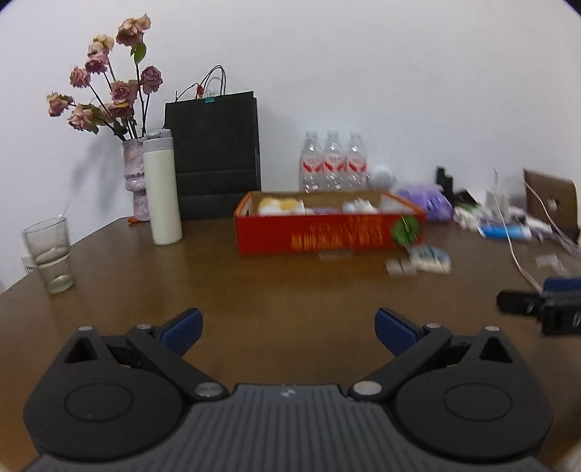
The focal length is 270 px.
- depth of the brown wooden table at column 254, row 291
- 33.8 cm
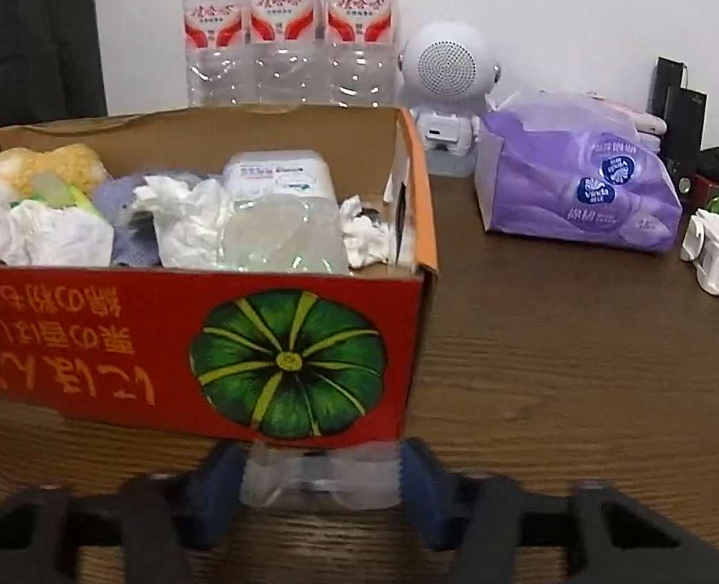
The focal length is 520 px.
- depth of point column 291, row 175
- 28.0 cm
